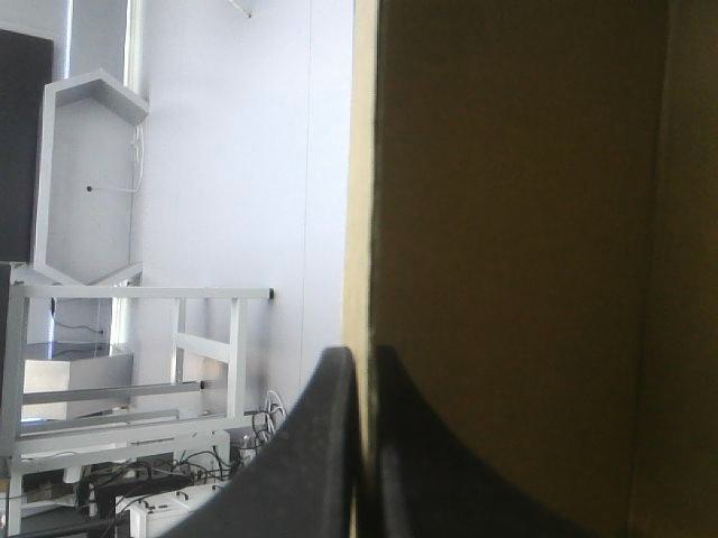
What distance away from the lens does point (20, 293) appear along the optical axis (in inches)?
76.45

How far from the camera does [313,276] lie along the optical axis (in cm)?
225.6

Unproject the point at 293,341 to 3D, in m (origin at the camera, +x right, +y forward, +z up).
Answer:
(-0.260, 2.371, -0.427)

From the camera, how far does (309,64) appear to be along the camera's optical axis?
2.404 metres

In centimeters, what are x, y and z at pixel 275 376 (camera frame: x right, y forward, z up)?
(-35.3, 249.2, -60.5)

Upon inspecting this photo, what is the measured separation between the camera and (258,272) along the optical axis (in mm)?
2714

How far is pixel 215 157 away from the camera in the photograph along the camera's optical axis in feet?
10.917

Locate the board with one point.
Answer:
(517, 247)

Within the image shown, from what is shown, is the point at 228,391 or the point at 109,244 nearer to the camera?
the point at 228,391

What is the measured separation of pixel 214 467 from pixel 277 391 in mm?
526

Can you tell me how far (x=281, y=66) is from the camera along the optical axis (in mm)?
2632

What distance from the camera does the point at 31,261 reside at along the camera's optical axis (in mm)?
4355

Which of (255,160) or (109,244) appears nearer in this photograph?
(255,160)

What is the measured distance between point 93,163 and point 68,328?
1517mm

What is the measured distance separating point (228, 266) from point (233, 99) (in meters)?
0.944

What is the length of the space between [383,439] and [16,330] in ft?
7.139

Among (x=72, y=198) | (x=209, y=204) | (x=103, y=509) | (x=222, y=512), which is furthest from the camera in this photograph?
(x=72, y=198)

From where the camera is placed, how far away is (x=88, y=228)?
15.493ft
